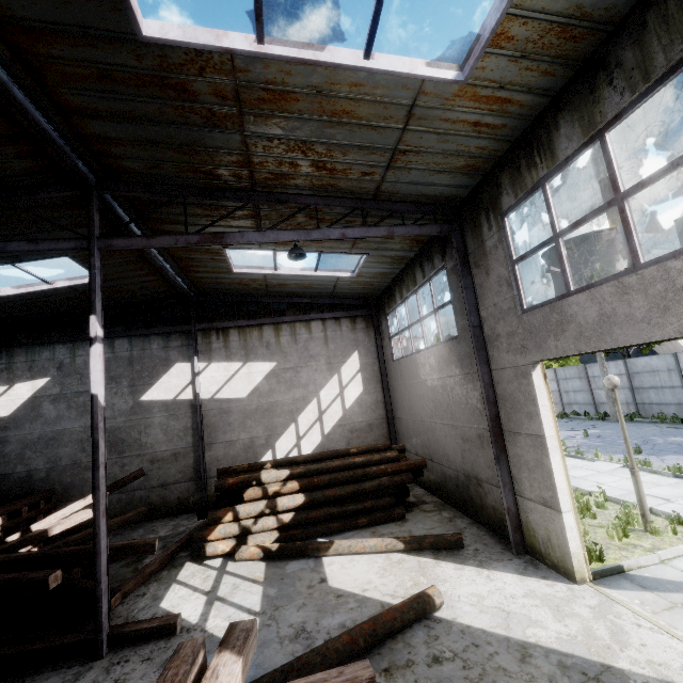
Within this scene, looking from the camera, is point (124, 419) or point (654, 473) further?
point (124, 419)

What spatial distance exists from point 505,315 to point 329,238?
4.10 meters

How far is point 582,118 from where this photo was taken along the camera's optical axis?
493 centimetres

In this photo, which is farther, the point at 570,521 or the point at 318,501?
the point at 318,501

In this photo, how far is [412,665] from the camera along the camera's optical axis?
15.3 feet

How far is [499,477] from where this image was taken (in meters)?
7.34

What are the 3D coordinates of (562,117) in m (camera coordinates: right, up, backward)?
(3.40, 3.43, -5.24)

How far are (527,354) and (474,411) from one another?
253 cm

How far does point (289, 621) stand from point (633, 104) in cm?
925

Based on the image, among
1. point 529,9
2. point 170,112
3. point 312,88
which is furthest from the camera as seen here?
point 170,112

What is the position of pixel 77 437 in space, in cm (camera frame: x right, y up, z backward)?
(-1012, -366, -1308)

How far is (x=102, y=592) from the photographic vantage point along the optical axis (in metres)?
5.82

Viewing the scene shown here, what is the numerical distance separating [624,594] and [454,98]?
852 centimetres

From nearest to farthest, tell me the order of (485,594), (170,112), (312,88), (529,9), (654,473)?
(529,9) → (312,88) → (170,112) → (485,594) → (654,473)

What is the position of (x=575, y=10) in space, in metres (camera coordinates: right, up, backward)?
(2.86, 4.05, -4.17)

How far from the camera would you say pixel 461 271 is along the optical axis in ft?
26.3

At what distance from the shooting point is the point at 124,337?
14.0 metres

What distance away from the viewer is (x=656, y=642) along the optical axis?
4508 mm

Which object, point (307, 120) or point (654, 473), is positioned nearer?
point (307, 120)

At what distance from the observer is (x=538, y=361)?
256 inches

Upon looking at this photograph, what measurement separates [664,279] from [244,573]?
942 centimetres

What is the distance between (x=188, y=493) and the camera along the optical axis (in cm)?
1336

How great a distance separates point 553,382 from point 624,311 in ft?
88.3
